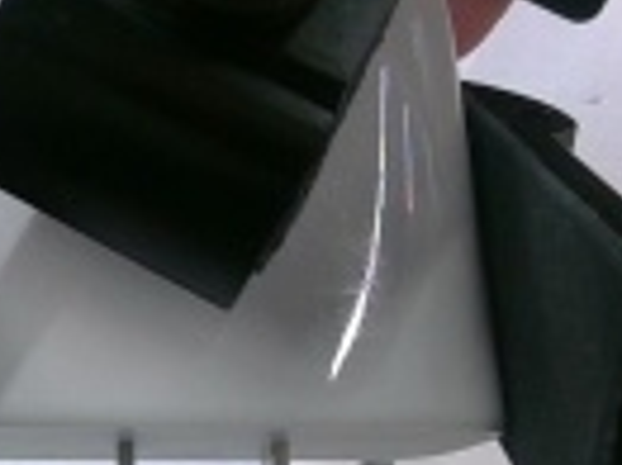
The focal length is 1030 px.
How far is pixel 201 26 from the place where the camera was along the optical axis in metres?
0.09

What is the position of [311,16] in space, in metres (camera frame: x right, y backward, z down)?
(0.000, -0.091, -0.019)

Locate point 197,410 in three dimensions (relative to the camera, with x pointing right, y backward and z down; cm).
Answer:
(-1.0, -8.7, 1.5)

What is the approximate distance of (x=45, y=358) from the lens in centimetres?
8.6

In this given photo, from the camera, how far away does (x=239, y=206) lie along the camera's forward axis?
85mm

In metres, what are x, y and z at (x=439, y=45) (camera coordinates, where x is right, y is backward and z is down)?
(0.012, -0.102, -0.018)

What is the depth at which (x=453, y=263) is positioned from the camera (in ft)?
0.31

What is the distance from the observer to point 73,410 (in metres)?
0.09

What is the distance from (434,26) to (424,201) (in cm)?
1.9

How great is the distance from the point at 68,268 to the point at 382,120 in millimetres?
31

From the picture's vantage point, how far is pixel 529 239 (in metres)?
0.09

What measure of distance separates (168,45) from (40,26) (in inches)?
0.44

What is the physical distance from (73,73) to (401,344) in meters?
0.04

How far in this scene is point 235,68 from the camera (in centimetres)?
8.7

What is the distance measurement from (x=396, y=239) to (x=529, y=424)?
18mm

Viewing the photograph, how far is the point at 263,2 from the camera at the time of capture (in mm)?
88

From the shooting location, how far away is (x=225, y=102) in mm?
87

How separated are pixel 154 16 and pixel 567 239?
3.5cm
